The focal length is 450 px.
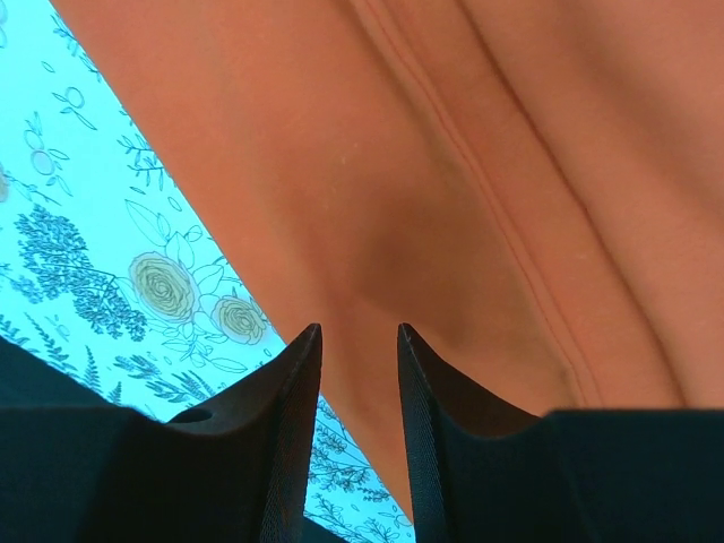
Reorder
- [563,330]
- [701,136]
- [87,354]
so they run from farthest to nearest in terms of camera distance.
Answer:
1. [87,354]
2. [563,330]
3. [701,136]

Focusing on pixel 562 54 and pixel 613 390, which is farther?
pixel 613 390

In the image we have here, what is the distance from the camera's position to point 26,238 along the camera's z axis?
0.228m

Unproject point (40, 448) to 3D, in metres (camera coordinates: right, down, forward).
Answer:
(-0.024, 0.013, 0.032)

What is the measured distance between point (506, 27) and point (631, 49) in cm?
3.2

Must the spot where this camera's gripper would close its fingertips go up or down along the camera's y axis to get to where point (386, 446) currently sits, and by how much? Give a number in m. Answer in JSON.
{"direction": "down", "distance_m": 0.062}

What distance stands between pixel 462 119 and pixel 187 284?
0.143m

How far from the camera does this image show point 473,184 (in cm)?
14.3

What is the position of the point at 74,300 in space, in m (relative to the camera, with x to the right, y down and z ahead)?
(-0.157, 0.013, 0.239)

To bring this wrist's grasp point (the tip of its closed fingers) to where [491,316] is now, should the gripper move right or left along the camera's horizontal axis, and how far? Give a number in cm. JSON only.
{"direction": "right", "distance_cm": 4.8}

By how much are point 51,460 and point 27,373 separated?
1.078 ft

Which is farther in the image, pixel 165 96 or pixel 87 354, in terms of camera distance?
pixel 87 354

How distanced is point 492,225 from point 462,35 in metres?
0.058

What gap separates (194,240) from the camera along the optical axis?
194 mm

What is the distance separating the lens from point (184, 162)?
17.4cm

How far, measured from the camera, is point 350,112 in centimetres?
14.6

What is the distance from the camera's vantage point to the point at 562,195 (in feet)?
0.452

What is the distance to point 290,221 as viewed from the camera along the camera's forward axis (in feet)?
0.564

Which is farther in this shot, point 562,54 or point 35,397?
point 35,397

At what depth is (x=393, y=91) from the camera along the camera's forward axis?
13.7cm

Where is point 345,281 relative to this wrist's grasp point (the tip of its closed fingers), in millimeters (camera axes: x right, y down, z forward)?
(-5, -17, 27)

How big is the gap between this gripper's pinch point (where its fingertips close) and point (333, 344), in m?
0.046

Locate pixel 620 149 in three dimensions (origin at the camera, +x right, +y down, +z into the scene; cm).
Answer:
(7.3, -3.6, 12.5)

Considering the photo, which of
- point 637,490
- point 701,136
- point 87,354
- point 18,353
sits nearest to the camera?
point 637,490

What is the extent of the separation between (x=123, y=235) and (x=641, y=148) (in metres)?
0.207

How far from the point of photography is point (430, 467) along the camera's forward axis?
7.3 cm
